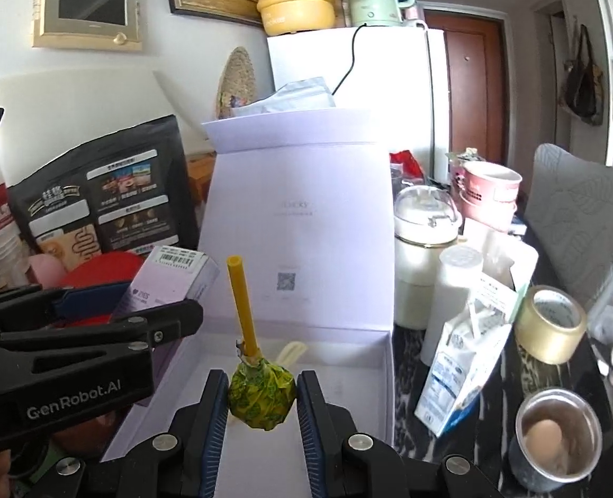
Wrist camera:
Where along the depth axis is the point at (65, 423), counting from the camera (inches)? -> 2.6
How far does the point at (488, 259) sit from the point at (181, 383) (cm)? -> 39.8
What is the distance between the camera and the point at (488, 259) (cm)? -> 37.3
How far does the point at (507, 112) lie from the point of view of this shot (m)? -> 2.874
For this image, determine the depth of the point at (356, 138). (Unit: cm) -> 37.9
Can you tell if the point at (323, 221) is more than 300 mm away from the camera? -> yes
